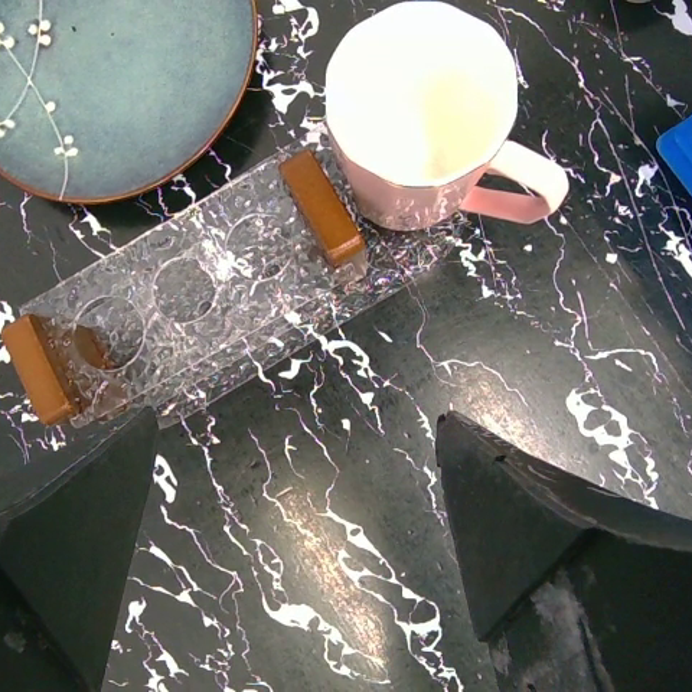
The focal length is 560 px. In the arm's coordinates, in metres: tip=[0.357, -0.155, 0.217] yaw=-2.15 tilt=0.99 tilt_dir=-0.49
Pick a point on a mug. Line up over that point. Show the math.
Mug: pixel (421, 85)
Going straight down, the gripper lands at: (339, 420)
Gap right in the picture ~ 0.043 m
Gap up in the picture ~ 0.149 m
Picture right, in the arm's axes = (cos(yaw), sin(yaw)) = (cos(-2.15), sin(-2.15)) = (-0.547, -0.837)
Picture up, in the arm's axes = (-sin(yaw), cos(yaw)) = (0.837, -0.547)
Move = gap right * picture right + gap up * picture up = 0.043 * (-0.547, -0.837) + 0.149 * (0.837, -0.547) = (0.101, -0.117) m
Goal = tip + move = (0.357, -0.155) + (0.101, -0.117) = (0.458, -0.272) m
Length of the move = sqrt(0.101**2 + (-0.117)**2) = 0.155 m
Lined up before the move (within 0.02 m)? 0.155 >= 0.02, so no
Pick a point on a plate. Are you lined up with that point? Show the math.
Plate: pixel (88, 101)
Going straight down, the gripper lands at: (339, 420)
Gap right in the picture ~ -0.171 m
Gap up in the picture ~ 0.213 m
Picture right, in the arm's axes = (cos(yaw), sin(yaw)) = (cos(-2.15), sin(-2.15)) = (-0.547, -0.837)
Picture up, in the arm's axes = (-sin(yaw), cos(yaw)) = (0.837, -0.547)
Move = gap right * picture right + gap up * picture up = -0.171 * (-0.547, -0.837) + 0.213 * (0.837, -0.547) = (0.272, 0.027) m
Goal = tip + move = (0.357, -0.155) + (0.272, 0.027) = (0.629, -0.128) m
Length of the move = sqrt(0.272**2 + 0.027**2) = 0.273 m
Lined up (within 0.02 m)? 0.273 >= 0.02, so no
